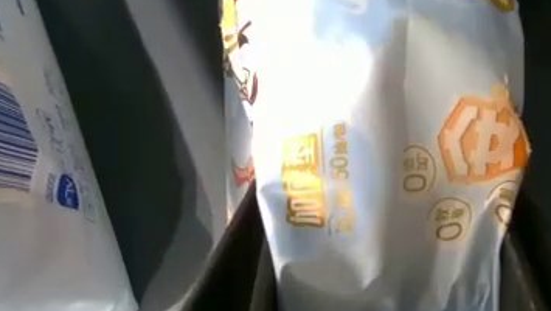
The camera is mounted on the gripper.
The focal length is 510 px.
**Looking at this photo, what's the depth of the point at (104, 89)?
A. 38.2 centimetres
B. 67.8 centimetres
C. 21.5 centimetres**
C.

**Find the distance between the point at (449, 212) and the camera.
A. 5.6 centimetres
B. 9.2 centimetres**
B.

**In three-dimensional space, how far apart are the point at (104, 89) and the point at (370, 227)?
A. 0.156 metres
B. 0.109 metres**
A.

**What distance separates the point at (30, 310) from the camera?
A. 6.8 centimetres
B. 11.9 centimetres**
B.

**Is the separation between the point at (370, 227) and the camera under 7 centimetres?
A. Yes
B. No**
B.

